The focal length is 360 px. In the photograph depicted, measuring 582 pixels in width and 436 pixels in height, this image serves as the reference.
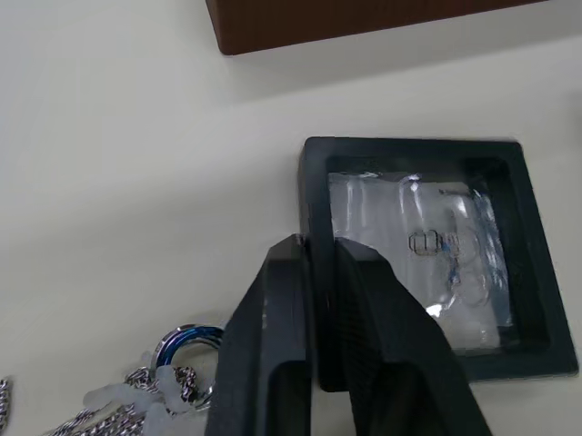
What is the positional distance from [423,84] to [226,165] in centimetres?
8.2

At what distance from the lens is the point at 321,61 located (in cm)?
13.3

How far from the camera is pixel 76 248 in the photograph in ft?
0.34

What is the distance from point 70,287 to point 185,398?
45 millimetres

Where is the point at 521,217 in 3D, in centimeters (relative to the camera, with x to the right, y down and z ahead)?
(6.8, 0.0, 10.4)

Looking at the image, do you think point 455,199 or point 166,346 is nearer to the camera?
point 166,346

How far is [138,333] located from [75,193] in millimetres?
47

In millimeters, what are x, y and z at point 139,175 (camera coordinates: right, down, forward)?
(-47, -13, 111)

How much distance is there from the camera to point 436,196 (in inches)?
4.39

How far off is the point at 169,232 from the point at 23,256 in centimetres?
4.1

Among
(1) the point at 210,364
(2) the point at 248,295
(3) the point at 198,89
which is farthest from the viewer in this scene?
(3) the point at 198,89

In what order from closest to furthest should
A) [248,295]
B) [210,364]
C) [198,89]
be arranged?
[248,295] < [210,364] < [198,89]

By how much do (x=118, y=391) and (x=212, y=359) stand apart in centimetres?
2.4

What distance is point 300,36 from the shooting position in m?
0.13

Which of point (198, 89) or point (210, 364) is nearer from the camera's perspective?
point (210, 364)

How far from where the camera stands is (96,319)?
98mm

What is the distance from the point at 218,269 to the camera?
10.5cm

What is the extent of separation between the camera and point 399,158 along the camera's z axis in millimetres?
105

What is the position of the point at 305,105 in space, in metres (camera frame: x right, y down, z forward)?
(0.005, -0.039, 0.126)

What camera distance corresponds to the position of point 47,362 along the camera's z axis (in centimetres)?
9.3

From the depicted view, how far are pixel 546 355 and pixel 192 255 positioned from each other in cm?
10.0

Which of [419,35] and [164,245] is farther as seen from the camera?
[419,35]

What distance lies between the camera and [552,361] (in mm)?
91
